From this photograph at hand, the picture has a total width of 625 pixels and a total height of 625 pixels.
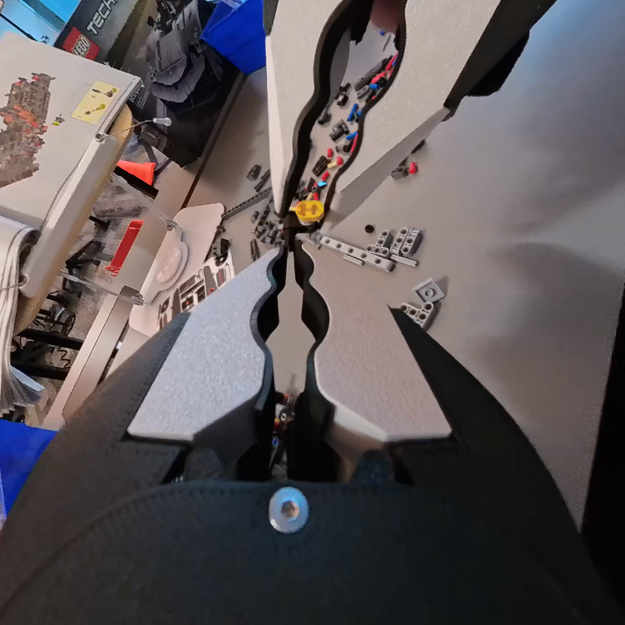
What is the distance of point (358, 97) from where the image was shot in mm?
368

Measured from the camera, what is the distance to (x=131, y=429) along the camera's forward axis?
0.212ft

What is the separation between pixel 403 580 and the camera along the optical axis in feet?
0.154

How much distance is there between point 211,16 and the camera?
1.776 ft

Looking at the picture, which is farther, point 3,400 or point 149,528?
point 3,400

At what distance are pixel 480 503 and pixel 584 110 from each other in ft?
0.929

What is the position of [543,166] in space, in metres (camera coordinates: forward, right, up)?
(0.229, 0.158, 0.102)

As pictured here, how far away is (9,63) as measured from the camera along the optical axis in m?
0.373

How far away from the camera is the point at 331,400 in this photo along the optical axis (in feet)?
0.235

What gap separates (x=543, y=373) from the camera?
198mm

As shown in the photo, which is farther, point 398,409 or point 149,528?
point 398,409

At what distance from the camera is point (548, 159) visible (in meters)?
0.228

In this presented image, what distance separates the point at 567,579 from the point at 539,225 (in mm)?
223

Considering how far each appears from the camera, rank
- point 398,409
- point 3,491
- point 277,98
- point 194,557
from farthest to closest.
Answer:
point 3,491
point 277,98
point 398,409
point 194,557

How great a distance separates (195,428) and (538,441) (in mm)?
194

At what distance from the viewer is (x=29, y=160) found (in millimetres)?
354

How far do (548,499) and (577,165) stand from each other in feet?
0.790

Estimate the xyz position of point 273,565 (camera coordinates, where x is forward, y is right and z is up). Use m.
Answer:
(0.047, -0.006, -0.033)

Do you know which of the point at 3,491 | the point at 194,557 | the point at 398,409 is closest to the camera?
the point at 194,557

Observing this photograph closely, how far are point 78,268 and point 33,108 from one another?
12.953ft

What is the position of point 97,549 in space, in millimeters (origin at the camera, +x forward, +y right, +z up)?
(47, -30, -32)

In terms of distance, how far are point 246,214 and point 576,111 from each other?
1.139 ft

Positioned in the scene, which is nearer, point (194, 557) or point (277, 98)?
point (194, 557)
